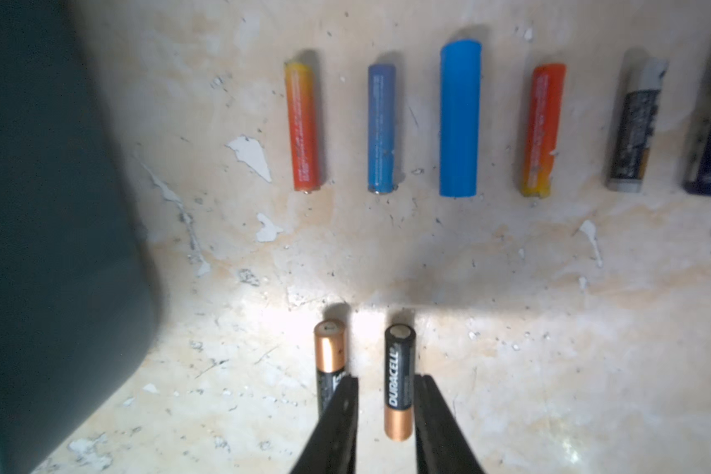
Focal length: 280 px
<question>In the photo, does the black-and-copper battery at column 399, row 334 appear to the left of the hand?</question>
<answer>No</answer>
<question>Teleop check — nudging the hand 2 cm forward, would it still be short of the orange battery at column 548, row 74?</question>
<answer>Yes</answer>
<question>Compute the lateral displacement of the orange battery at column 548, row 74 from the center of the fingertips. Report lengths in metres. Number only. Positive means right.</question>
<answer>0.059</answer>
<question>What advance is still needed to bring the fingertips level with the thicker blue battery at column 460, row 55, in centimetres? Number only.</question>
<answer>4.4</answer>
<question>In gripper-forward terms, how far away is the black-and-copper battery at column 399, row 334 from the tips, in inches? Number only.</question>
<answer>1.0</answer>
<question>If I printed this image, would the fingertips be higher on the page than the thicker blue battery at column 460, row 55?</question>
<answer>No</answer>
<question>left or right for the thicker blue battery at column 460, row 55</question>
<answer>right</answer>
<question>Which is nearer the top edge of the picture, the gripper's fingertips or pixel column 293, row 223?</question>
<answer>Pixel column 293, row 223</answer>
